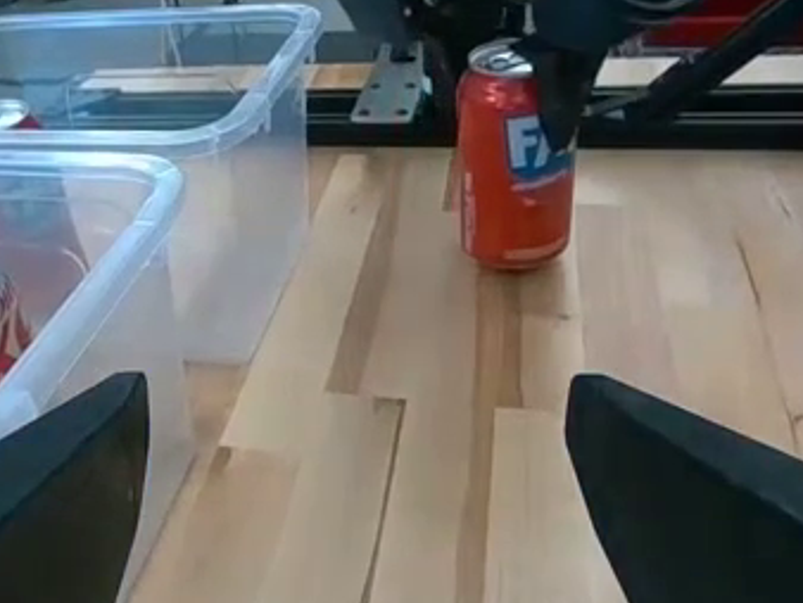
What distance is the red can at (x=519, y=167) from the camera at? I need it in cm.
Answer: About 41.3 centimetres
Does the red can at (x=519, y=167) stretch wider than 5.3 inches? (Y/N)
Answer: N
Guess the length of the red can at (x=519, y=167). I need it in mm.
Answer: About 128 millimetres
